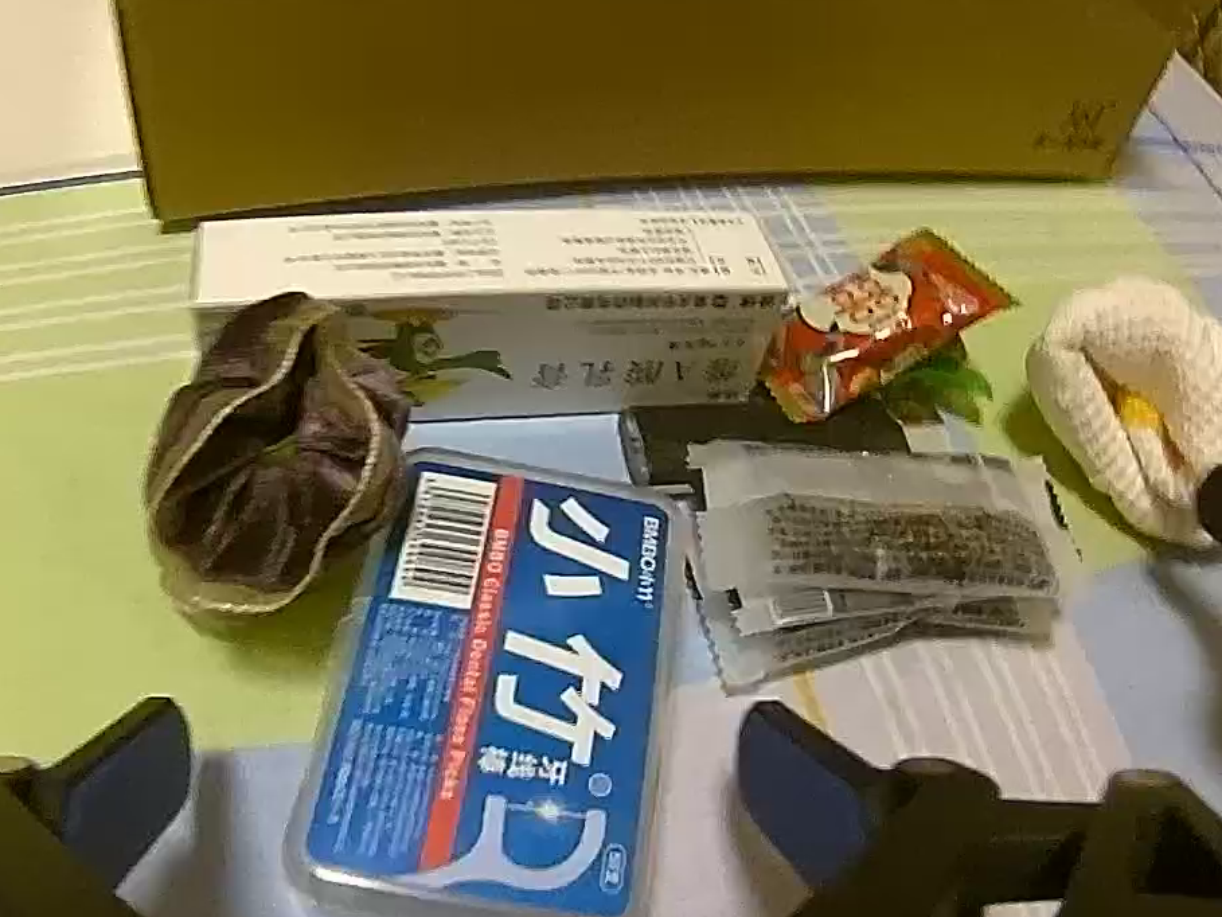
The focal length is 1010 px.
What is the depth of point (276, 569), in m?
0.165
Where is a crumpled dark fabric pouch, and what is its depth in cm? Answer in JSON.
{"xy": [273, 463], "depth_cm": 16.6}
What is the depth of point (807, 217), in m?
0.283
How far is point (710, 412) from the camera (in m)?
0.225
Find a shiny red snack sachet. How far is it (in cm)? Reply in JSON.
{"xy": [874, 317], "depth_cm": 22.5}
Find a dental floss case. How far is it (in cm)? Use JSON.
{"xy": [495, 703], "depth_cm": 15.4}
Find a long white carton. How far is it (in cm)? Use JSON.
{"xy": [495, 292], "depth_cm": 20.1}
